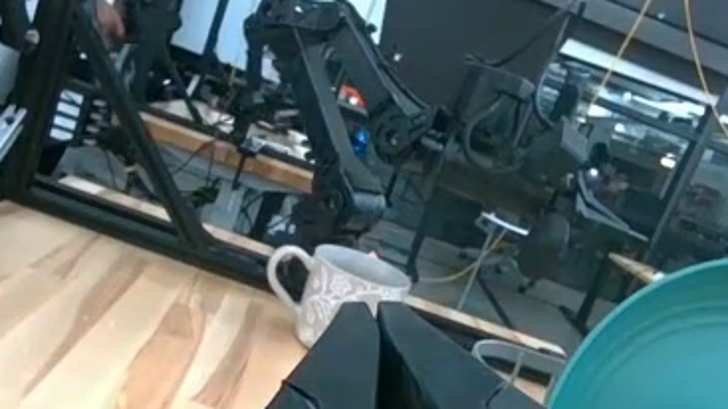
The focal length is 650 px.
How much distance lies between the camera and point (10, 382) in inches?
16.17

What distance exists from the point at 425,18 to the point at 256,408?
3.56 metres

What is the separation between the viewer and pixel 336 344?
0.284 ft

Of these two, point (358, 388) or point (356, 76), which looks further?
point (356, 76)

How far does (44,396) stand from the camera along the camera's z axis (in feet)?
1.35

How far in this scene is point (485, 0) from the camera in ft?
12.45

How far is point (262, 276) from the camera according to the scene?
0.76 m

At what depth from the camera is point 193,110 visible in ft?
7.36

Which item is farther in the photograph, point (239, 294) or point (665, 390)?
point (239, 294)

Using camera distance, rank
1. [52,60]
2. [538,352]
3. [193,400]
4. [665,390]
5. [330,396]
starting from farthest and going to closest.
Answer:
1. [538,352]
2. [52,60]
3. [193,400]
4. [665,390]
5. [330,396]

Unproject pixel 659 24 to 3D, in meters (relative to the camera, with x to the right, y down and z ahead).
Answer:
(1.792, -1.090, 4.035)

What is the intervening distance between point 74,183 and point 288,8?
1.218 feet

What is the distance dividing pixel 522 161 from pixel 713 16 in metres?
4.05

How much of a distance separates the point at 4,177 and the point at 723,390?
709mm

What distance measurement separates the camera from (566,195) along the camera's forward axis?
65.5 centimetres

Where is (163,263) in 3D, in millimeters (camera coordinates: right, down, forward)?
(-228, 66, 722)

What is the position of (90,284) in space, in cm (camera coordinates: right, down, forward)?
(-26.0, 7.6, 60.0)

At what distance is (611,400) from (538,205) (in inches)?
13.72

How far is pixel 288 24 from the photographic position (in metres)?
0.79

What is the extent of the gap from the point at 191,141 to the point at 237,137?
146 millimetres

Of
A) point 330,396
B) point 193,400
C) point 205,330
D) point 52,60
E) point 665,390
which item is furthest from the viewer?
point 52,60

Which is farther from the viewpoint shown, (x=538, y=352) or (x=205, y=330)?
(x=538, y=352)

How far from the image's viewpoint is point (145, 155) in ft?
2.40
